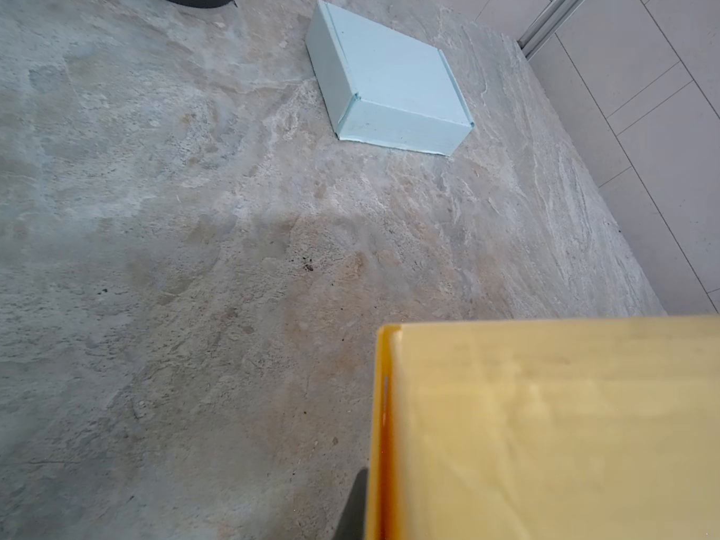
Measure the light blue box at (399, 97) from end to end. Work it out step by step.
Actual size ≈ 17.1 cm
Opposite edges: (311, 61), (472, 128)
Size in the image = √((472 − 311)² + (128 − 61)²) = 174 px
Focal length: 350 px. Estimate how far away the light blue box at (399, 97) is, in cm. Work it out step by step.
Depth = focal length × actual size / size in the image = 350 × 17.1 / 174 = 34.4 cm
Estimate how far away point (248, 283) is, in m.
0.23
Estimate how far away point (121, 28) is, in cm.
24.6
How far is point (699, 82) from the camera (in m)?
0.57
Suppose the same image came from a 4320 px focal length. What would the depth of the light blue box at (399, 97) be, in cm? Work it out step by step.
Depth = focal length × actual size / size in the image = 4320 × 17.1 / 174 = 424.6 cm
